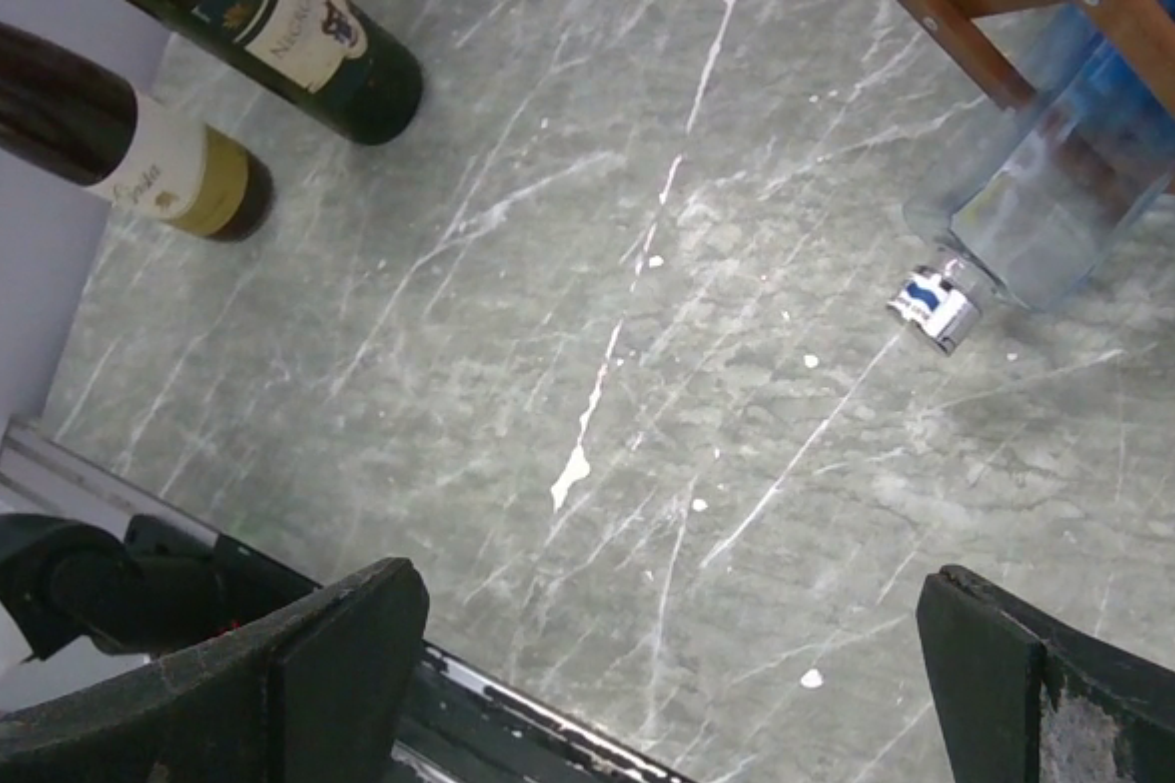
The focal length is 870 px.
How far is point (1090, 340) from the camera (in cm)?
39.3
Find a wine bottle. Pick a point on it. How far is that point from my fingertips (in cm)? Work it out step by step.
Where the fingertips would meet: at (669, 584), depth ≈ 14.9 cm
Wine bottle: at (30, 94), depth ≈ 49.2 cm
Forward = object depth - fingertip depth = 49.2 - 14.9 = 34.3 cm
Right of the fingertips ≈ -38.0 cm
Down from the fingertips ≈ -23.7 cm
Total distance = sqrt(forward^2 + right^2 + down^2) = sqrt(34.3^2 + (-38.0)^2 + (-23.7)^2) = 56.4 cm
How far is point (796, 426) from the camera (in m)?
0.444
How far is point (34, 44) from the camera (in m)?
0.492
